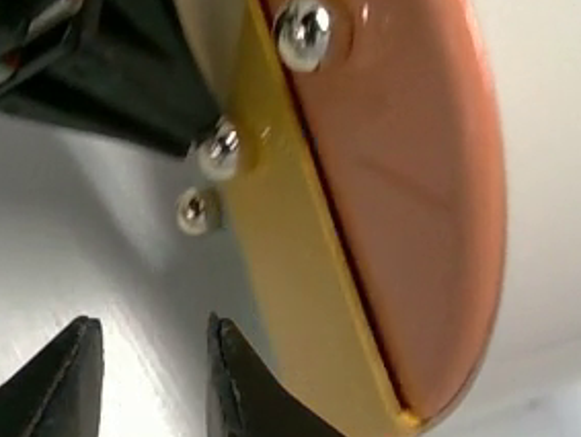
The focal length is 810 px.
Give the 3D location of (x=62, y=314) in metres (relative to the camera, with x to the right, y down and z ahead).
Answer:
(-0.113, 0.048, 0.389)

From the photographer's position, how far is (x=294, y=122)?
262 millimetres

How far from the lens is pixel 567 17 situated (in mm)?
201

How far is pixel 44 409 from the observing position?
0.313 feet

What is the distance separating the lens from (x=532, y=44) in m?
0.196

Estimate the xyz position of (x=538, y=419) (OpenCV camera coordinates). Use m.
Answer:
(0.131, 0.108, 0.445)

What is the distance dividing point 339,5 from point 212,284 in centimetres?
21.6

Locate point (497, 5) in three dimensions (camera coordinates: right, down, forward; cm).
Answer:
(4.7, -4.9, 19.6)

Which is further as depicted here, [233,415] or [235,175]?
[235,175]

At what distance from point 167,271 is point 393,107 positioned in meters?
0.221

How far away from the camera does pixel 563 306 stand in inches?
8.34

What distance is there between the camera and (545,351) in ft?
0.733

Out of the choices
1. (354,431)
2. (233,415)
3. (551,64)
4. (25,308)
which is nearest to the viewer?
(233,415)

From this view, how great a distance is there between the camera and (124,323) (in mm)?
396

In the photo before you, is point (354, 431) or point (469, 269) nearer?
point (469, 269)

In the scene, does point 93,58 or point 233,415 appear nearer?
point 233,415

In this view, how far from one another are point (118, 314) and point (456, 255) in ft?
0.749

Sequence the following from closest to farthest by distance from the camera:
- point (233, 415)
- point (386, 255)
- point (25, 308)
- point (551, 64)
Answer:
point (233, 415)
point (551, 64)
point (386, 255)
point (25, 308)

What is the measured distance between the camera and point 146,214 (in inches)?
16.52

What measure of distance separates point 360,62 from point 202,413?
0.225 meters

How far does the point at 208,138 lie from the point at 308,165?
0.053 m

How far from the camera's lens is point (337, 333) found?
10.64 inches
